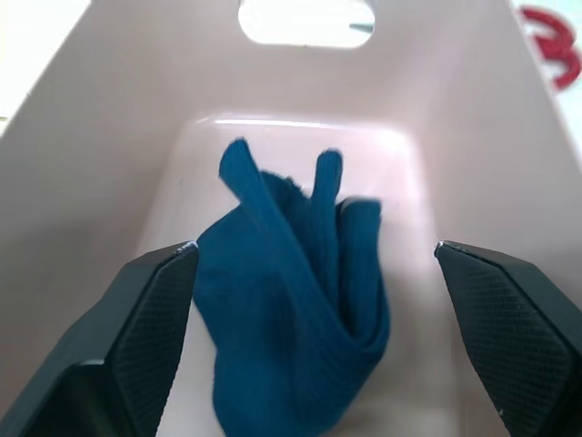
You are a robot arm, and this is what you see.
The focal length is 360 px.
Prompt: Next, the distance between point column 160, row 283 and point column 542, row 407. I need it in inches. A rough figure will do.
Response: 3 in.

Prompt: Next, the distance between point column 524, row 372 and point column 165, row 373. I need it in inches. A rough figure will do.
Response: 3 in.

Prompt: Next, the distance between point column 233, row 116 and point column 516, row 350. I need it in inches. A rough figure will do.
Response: 8 in.

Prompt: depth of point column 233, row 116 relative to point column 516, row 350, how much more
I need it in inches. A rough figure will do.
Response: 6 in.

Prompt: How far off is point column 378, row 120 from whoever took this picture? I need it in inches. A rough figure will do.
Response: 9 in.

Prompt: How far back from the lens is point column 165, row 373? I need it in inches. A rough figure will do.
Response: 3 in.

